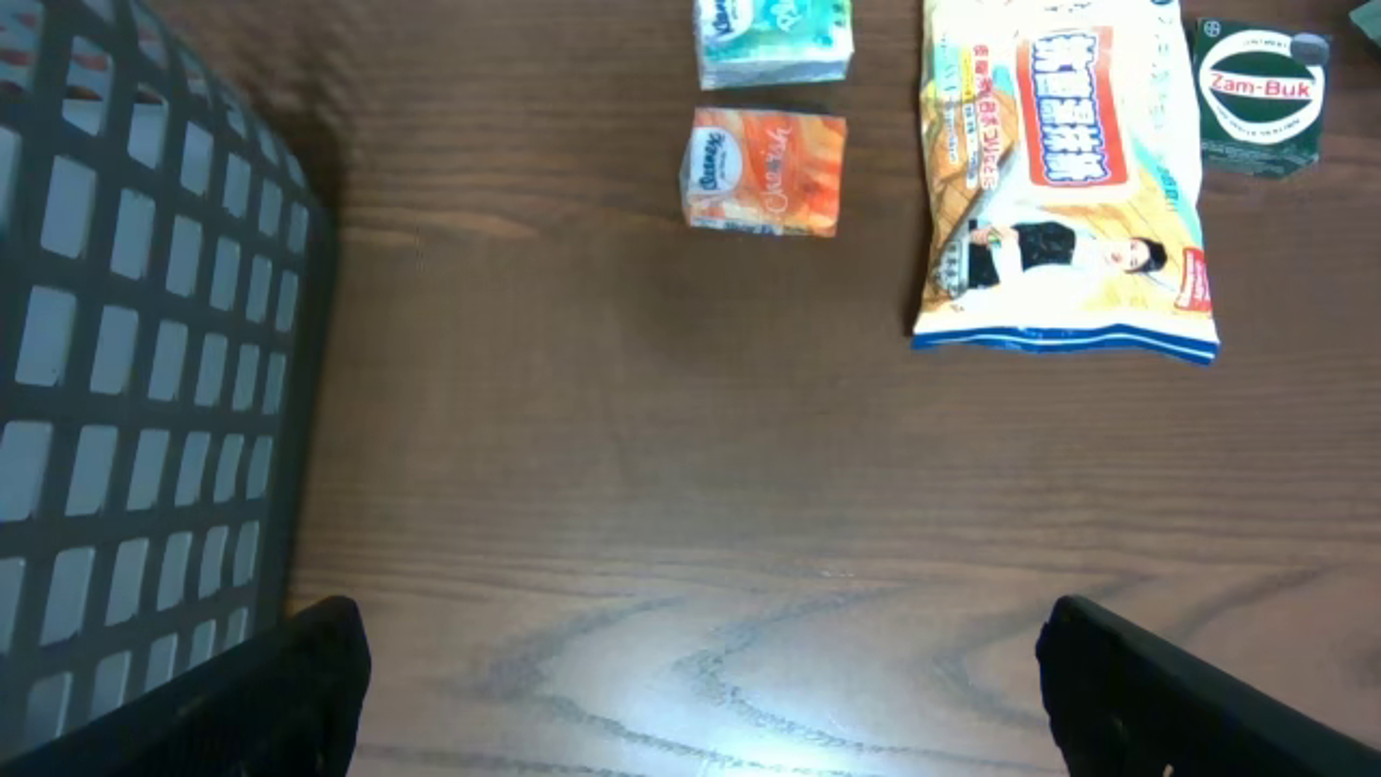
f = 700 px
If this photo were placed immediately to the right of another photo, would the small dark green packet at (1259, 65) be closer to the join than to this photo's outer edge? -> no
Suppose the mint-green packet at (769, 42) slid a tiny bit left within the picture. Would its on-screen distance from the small dark green packet at (1259, 65) grow? -> yes
